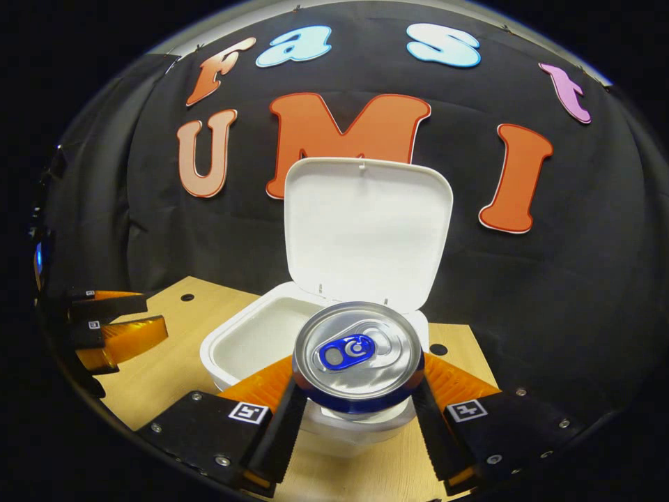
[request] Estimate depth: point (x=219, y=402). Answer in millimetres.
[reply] 62 mm
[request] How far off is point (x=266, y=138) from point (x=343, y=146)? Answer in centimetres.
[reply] 19.4 cm
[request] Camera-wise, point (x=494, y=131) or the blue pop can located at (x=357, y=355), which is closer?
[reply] the blue pop can located at (x=357, y=355)
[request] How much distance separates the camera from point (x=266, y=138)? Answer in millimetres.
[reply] 454 mm
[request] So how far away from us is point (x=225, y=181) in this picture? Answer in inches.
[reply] 21.5 in
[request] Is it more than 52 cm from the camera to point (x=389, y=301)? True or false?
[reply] false
